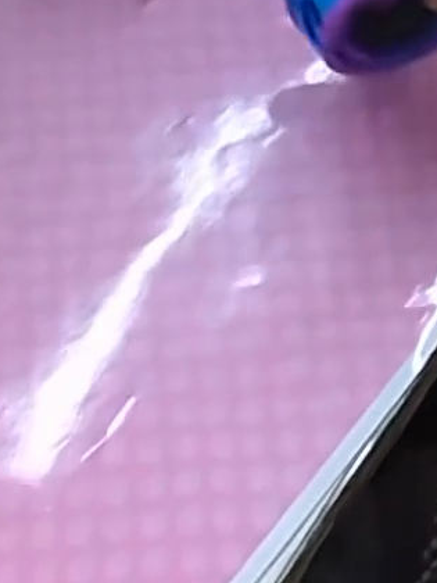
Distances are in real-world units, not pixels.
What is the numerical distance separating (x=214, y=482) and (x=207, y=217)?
13.1 cm

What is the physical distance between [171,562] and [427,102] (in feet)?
0.836

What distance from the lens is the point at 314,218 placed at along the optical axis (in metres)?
0.413

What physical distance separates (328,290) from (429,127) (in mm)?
102

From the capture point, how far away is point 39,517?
385 mm

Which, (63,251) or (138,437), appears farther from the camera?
(63,251)

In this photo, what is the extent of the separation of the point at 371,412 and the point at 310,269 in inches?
3.02

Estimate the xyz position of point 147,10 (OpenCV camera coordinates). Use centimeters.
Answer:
(-3.8, -15.4, 46.5)

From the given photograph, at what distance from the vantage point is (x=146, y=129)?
0.447 m

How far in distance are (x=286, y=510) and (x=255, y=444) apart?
1.25 inches

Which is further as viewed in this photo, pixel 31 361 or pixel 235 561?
pixel 31 361

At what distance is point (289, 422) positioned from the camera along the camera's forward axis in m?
0.380

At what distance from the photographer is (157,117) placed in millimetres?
449

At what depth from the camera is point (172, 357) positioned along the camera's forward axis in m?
0.398

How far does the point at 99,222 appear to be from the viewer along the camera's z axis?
0.432 m

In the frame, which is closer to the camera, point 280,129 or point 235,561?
point 235,561

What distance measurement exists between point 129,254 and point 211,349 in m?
0.067

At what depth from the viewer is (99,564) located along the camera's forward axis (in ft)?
1.230

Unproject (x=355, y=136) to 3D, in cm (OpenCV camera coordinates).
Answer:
(7.0, -7.9, 42.1)

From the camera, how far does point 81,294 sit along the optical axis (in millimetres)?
419

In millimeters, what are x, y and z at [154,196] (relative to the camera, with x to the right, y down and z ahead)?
(-32, -49, 434)
